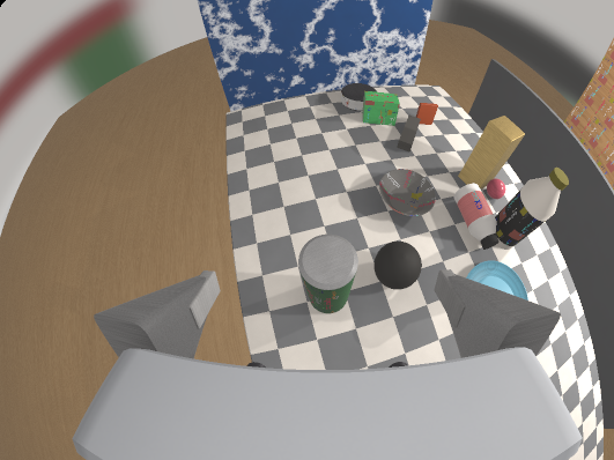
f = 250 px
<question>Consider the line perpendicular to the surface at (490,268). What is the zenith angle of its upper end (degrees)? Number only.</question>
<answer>24</answer>
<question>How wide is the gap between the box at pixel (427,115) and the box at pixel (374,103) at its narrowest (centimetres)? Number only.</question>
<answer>4.9</answer>
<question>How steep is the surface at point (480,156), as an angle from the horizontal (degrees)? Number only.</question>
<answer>90</answer>
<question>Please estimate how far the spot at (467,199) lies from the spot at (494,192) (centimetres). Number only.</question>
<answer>9.0</answer>
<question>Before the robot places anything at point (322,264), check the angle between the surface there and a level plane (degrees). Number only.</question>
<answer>0</answer>
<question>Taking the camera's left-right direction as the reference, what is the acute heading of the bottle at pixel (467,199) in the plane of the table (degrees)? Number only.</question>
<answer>81</answer>
